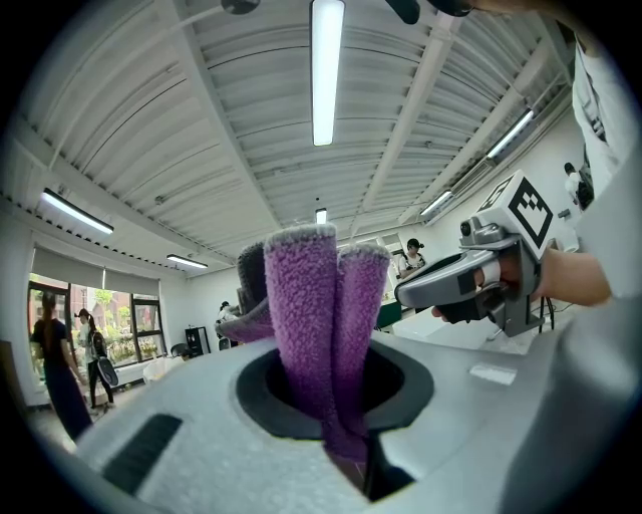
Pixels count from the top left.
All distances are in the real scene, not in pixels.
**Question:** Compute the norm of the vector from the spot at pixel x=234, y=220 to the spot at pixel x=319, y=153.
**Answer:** 194.3 centimetres

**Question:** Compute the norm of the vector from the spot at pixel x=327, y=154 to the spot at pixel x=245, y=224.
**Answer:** 205.4 centimetres

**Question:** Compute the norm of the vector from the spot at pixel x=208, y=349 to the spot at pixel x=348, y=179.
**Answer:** 597.3 centimetres

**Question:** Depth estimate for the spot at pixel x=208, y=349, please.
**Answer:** 354.2 centimetres

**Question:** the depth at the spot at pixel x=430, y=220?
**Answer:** 447.5 centimetres

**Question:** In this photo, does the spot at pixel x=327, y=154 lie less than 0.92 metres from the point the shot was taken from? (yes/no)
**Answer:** no

